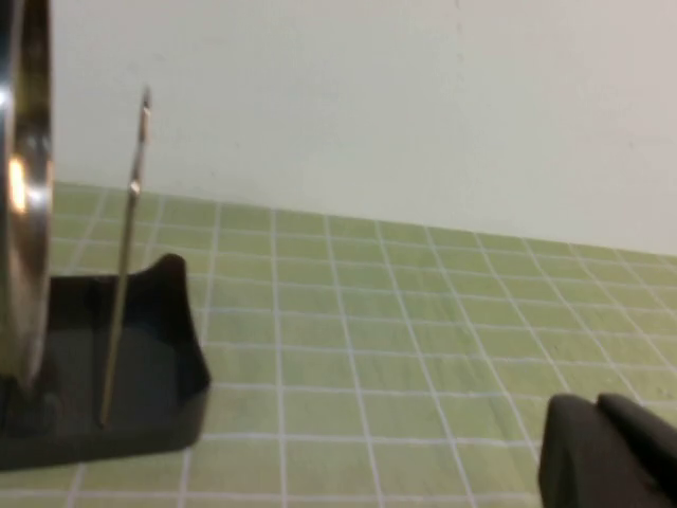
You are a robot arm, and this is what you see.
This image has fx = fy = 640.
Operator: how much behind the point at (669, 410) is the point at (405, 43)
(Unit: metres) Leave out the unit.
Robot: 0.083
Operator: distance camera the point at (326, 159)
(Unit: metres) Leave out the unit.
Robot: 0.568
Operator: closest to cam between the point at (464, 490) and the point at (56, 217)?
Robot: point at (464, 490)
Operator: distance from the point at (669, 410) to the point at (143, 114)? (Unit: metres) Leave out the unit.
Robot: 0.462
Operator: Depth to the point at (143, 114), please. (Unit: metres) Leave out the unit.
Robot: 0.542
